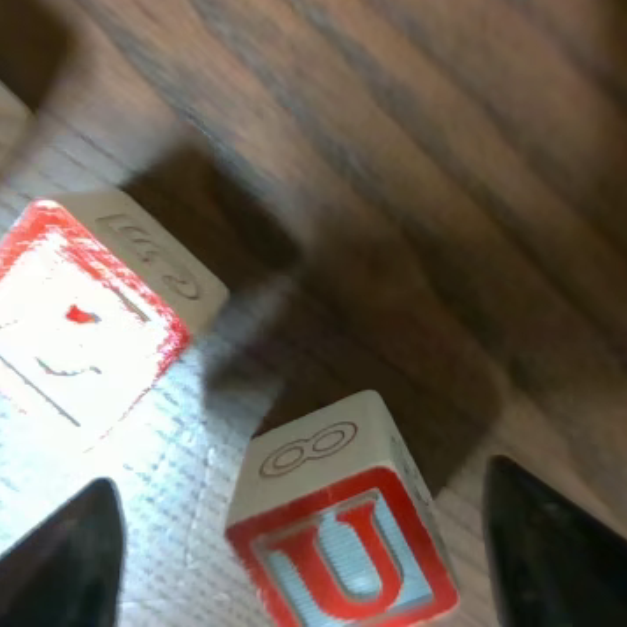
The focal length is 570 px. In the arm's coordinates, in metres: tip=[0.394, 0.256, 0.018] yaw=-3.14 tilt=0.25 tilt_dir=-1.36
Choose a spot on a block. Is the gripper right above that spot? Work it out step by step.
Block: pixel (332, 536)
Spot straight below the gripper: (284, 517)
Gap right in the image ~ 0.008 m
Gap up in the image ~ 0.001 m
Image right, in the arm's axes = (cos(yaw), sin(yaw)) = (cos(-3.14), sin(-3.14)) = (-1.000, -0.002)
Image up, in the arm's axes = (-sin(yaw), cos(yaw)) = (0.002, -1.000)
Move = gap right * image right + gap up * image up = 0.008 * (-1.000, -0.002) + 0.001 * (0.002, -1.000) = (-0.008, -0.001) m
Target = tip + move = (0.394, 0.256) + (-0.008, -0.001) = (0.386, 0.255) m
Distance to move = sqrt((-0.008)**2 + (-0.001)**2) = 0.008 m
Lined up (within 0.02 m)? 0.008 < 0.02, so yes
